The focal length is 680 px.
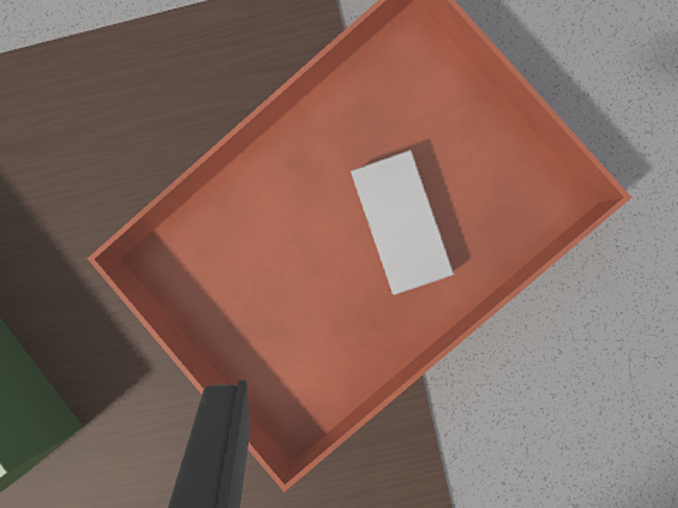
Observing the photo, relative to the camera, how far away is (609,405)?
15.09 inches

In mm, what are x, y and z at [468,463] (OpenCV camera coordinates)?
(73, 118, 386)

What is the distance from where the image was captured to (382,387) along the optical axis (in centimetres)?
38.0

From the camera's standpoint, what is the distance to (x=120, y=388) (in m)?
0.392

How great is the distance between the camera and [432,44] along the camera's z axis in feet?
1.253

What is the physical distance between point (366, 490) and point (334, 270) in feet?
0.413

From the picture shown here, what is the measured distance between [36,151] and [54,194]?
27 millimetres

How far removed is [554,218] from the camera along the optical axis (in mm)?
379

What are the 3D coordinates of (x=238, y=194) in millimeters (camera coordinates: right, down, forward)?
(-57, -34, 386)

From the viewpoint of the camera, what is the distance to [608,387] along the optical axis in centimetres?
38.3

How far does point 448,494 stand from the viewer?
1.260ft

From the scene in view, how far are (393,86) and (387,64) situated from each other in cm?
1.3

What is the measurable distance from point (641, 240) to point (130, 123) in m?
0.297

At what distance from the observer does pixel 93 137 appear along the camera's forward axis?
0.393 metres

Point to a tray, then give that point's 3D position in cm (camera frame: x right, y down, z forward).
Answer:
(302,247), at (-2.0, -0.4, 38.5)
